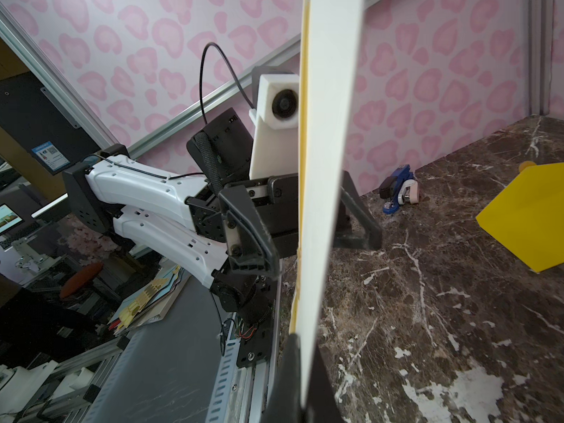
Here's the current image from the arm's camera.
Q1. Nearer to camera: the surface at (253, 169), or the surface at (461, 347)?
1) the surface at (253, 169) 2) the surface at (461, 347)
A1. 1

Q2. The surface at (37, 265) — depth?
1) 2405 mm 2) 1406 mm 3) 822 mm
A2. 1

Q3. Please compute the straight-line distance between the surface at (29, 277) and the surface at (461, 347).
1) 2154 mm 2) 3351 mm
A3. 2

